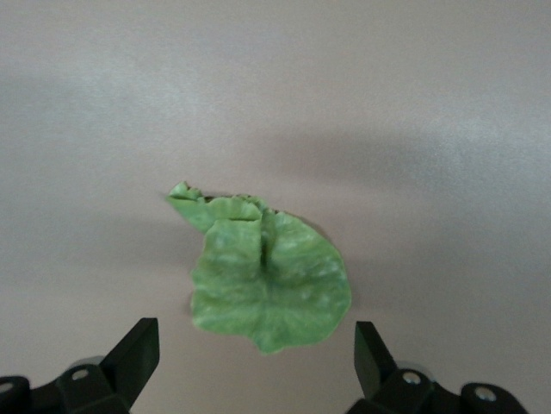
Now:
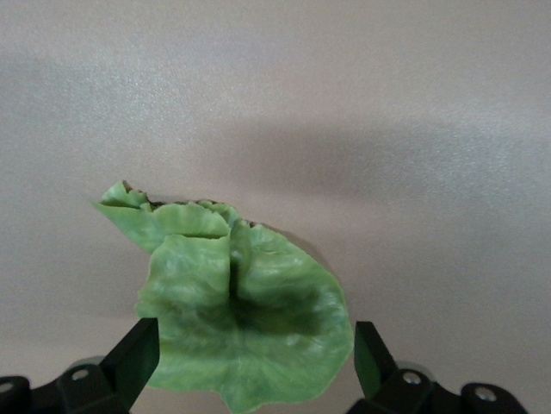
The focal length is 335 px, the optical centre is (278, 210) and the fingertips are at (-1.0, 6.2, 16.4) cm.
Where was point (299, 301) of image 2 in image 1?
[311, 267]
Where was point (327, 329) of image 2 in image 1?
[331, 288]
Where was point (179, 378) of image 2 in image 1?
[224, 323]
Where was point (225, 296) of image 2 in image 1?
[257, 263]
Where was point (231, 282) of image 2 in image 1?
[262, 252]
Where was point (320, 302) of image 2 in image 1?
[326, 268]
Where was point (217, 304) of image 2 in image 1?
[252, 269]
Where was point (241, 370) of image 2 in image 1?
[268, 319]
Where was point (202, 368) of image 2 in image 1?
[241, 316]
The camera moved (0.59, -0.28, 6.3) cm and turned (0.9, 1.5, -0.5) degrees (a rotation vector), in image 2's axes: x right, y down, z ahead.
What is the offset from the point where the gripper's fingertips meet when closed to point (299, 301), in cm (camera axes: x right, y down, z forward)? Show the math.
Match in image 1: (311, 267)
Lens distortion: small
Without the rotation = (311, 267) rotated by (-0.9, -1.5, 0.5) degrees = (302, 273)
Shift in y = 273 - 301 = -28 px
Pixels from centre = 273 - 210 = 63 px
Depth = (focal length × move down - pixels from centre × move ahead) / shift = (335 × (-0.28) - 63 × 6.3) / (-28) = (-93.8 - 396.9) / (-28) = -490.7 / (-28) = 17.5 cm
Right of the camera = (x - centre x) × depth / focal length = (299 - 278) × 17.5 / 335 = 1.1 cm
Down from the camera = (y - centre y) × depth / focal length = (301 - 210) × 17.5 / 335 = 4.8 cm
Offset = (right, down, depth) - fingertips = (1.1, 4.8, 17.5) - (-1.0, 6.2, 16.4) = (2.1, -1.4, 1.1) cm
Between the fingers? maybe
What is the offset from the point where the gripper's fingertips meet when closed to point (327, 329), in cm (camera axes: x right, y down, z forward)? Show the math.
Match in image 1: (331, 288)
Lens distortion: small
Without the rotation = (331, 288) rotated by (-0.9, -1.5, 0.5) degrees = (322, 294)
Shift in y = 294 - 329 = -35 px
Pixels from centre = 294 - 210 = 84 px
Depth = (focal length × move down - pixels from centre × move ahead) / shift = (335 × (-0.28) - 84 × 6.3) / (-35) = (-93.8 - 529.2) / (-35) = -623 / (-35) = 17.8 cm
Right of the camera = (x - centre x) × depth / focal length = (327 - 278) × 17.8 / 335 = 2.6 cm
Down from the camera = (y - centre y) × depth / focal length = (329 - 210) × 17.8 / 335 = 6.3 cm
Offset = (right, down, depth) - fingertips = (2.6, 6.3, 17.8) - (-1.0, 6.2, 16.4) = (3.6, 0.1, 1.4) cm
Between the fingers? maybe
